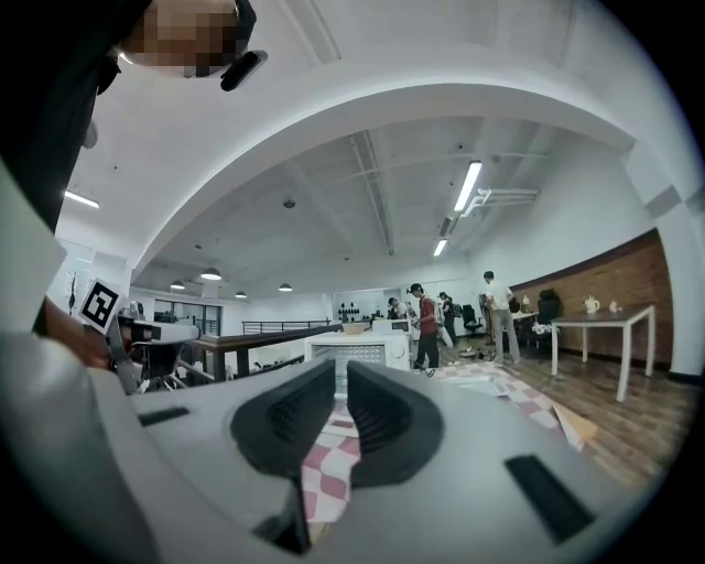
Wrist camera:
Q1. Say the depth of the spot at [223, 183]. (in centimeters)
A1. 104.9 cm.

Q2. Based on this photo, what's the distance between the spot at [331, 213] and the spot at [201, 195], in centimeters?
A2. 295.6 cm.

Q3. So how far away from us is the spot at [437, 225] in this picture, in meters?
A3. 4.311 m.

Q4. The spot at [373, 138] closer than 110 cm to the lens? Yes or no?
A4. No.

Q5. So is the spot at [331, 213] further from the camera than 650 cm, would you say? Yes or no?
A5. No.

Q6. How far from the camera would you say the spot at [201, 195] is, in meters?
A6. 1.109 m.

